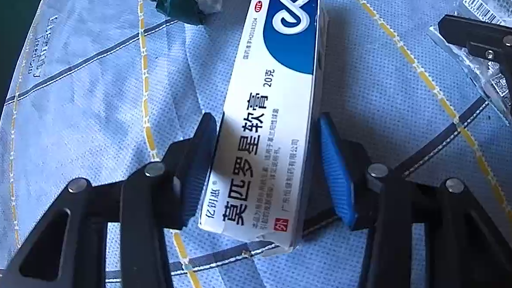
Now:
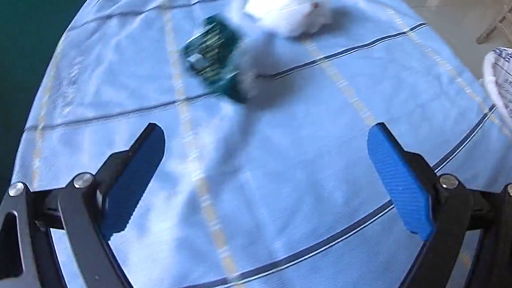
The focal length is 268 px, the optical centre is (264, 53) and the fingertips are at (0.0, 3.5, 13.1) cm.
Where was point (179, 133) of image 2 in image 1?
[137, 72]
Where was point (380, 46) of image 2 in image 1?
out of view
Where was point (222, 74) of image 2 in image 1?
out of view
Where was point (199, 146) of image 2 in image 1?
[153, 84]
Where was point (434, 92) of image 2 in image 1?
out of view
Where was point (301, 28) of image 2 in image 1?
out of view
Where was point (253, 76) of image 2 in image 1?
out of view
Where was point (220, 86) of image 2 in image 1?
[171, 4]
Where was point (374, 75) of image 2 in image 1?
out of view
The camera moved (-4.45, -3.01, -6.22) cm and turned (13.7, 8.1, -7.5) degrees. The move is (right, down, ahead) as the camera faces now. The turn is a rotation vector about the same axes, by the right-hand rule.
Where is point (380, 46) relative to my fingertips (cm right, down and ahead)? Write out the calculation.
In image 1: out of view, so can't triangulate
Estimated depth ≈ 31.2 cm
Right of the camera ≈ 14.4 cm
Down from the camera ≈ -0.8 cm
Offset = (right, down, depth) - fingertips = (14.4, -0.8, 31.2) - (0.0, 3.5, 13.1) = (14.4, -4.3, 18.1) cm
Would the fingertips close on that exact spot? no
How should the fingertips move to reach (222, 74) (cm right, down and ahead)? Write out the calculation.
In image 1: out of view, so can't triangulate
Estimated depth ≈ 21.3 cm
Right of the camera = (x - centre x) × depth / focal length = (222 - 264) × 21.3 / 268 = -3.3 cm
Down from the camera = (y - centre y) × depth / focal length = (74 - 53) × 21.3 / 268 = 1.7 cm
Offset = (right, down, depth) - fingertips = (-3.3, 1.7, 21.3) - (0.0, 3.5, 13.1) = (-3.3, -1.8, 8.2) cm
Would the fingertips close on that exact spot? no
